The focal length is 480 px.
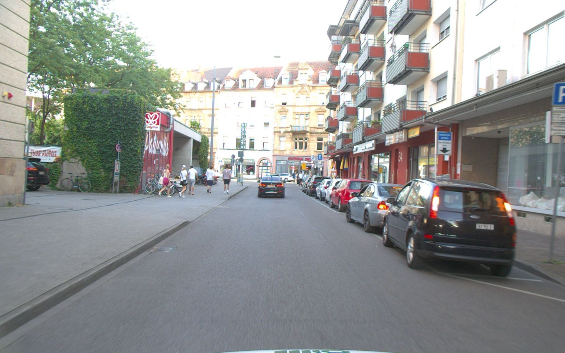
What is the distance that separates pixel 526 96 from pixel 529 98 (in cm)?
31

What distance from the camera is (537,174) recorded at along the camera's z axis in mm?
17700

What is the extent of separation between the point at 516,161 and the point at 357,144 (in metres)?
19.1

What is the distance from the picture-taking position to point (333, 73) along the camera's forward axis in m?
55.4

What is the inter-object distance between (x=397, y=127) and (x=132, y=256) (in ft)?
63.3

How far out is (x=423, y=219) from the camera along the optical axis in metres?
8.16

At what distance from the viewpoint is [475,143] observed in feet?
66.5

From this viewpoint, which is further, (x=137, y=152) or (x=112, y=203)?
(x=137, y=152)

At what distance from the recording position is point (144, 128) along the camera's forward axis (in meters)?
27.0

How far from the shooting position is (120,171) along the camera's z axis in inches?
1035

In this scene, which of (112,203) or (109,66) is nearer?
(112,203)

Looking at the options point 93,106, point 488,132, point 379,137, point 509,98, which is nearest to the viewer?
point 509,98

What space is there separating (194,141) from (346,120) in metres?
16.3

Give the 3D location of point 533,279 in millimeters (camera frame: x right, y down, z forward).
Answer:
(4248, 1735, 8208)

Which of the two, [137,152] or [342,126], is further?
[342,126]

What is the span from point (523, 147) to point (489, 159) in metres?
4.97

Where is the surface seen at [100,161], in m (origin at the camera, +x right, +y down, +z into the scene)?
(-10.37, -0.63, 26.36)

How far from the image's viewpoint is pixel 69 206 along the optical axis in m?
16.8

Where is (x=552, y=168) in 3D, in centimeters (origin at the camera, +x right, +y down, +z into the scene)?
(907, -18, 1626)

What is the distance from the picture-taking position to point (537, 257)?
981 cm

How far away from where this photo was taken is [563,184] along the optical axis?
16.2 meters

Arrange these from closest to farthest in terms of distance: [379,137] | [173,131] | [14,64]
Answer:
[14,64], [379,137], [173,131]

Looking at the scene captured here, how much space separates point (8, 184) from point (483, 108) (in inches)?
637
